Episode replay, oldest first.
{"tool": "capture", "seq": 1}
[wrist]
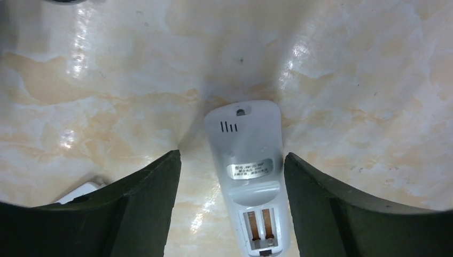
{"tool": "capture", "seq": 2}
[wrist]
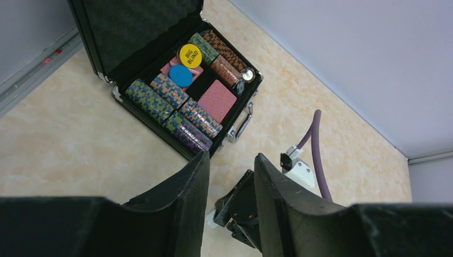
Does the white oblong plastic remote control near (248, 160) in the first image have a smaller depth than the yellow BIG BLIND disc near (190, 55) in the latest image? yep
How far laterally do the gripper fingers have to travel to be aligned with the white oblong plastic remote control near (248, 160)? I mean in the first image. 11 mm right
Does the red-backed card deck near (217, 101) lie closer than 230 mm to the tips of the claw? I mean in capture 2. nope
